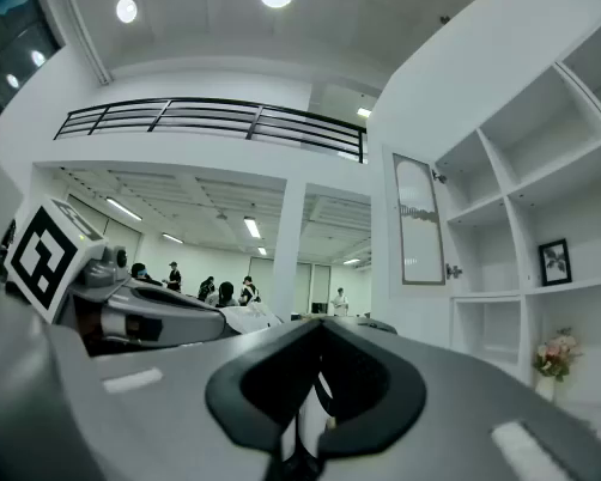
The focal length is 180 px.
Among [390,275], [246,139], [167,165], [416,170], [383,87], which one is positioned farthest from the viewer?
[383,87]

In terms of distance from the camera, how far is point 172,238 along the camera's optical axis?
528.4 centimetres

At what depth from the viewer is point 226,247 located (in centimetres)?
540.5

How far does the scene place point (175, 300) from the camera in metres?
0.18

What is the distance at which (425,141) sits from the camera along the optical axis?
101.7 centimetres

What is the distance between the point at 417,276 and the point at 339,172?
5.432 feet

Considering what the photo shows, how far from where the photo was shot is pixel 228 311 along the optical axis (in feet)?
3.16

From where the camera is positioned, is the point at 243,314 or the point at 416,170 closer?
the point at 416,170

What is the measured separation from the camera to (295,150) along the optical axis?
192.1cm

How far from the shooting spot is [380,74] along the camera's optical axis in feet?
7.63

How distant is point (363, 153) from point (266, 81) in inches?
90.05

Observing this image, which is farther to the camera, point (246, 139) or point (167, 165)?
point (246, 139)

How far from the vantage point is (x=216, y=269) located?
18.393 feet

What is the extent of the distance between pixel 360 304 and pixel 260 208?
4458mm

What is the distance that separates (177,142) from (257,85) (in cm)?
191.0

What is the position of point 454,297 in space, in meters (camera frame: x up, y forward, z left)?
(-0.227, 0.531, -0.580)

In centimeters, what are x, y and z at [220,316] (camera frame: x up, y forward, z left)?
(-7.2, 16.1, 7.7)

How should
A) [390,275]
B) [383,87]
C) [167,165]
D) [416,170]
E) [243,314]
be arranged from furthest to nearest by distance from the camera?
[383,87]
[167,165]
[243,314]
[416,170]
[390,275]

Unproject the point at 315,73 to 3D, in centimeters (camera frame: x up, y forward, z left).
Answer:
(302.0, 252.4, -19.1)

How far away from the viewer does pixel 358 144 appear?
7.516ft

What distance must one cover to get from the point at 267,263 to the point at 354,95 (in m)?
4.93

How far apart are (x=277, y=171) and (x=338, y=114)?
2671 millimetres

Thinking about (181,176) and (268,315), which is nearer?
(268,315)
